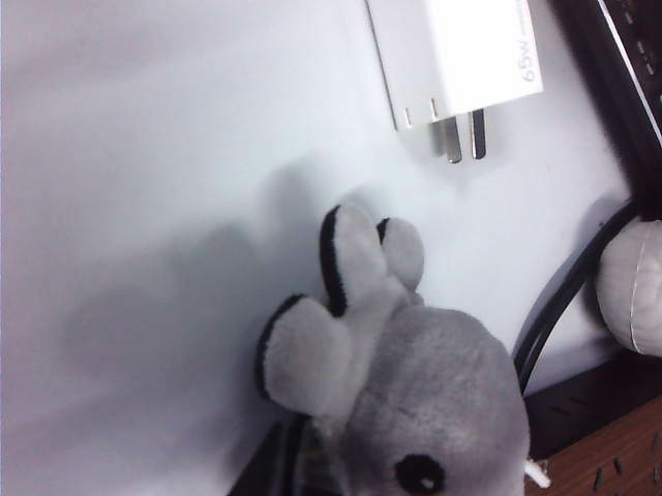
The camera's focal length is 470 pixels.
Camera-to-octopus near (414, 394) range (cm)? A rough figure will do. 10 centimeters
Compare the depth of the surface at (602, 210) and the surface at (164, 271); which is closer to the camera? the surface at (164, 271)
Based on this photo, what's the distance between the surface at (551, 39) and the octopus near (414, 394) (cm)? A rough figure will do. 18 centimeters
The surface at (551, 39) or the surface at (613, 450): which one is farther away from the camera? the surface at (551, 39)
How far does the surface at (462, 283) lie from the point of view of this shot (cm)? A rough figure will do. 18 centimeters
So how far away from us is the surface at (502, 383) in this picture (cm)? A rough figure will do. 11 centimeters
Looking at this photo, what's the depth of the surface at (55, 380) (cm)? A rough figure will do. 11 centimeters
What's the length of the vector from the surface at (602, 210) to the surface at (55, 380) (cm)? A rough figure will do. 23 centimeters
